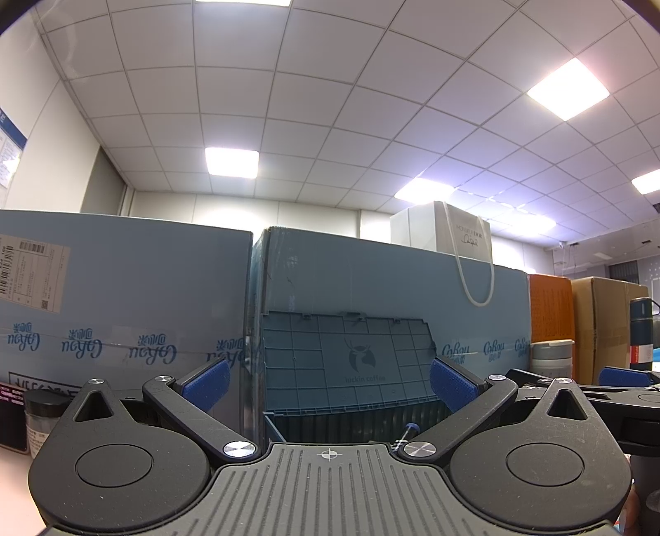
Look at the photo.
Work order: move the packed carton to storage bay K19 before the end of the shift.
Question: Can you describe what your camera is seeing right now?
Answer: I see my gripper in front of large blue-grey cardboard boxes and a wire basket, with a white bag, an orange box and a brown box further back under a tiled ceiling with bright light panels.

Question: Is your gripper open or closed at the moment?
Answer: My gripper is open, with a wide gap between its blue-padded fingers.

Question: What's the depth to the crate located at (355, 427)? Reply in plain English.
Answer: 0.268m from the camera.

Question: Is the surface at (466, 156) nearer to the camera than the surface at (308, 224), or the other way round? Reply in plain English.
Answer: The surface at (466, 156), it seems.

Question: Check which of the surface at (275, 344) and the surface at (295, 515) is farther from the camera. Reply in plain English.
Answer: The surface at (275, 344), by depth.

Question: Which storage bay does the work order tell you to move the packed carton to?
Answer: Bay K19

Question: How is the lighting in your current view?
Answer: The room is brightly lit, and the ceiling panels look overexposed.

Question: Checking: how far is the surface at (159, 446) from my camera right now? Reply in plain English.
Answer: That's 0.057m.

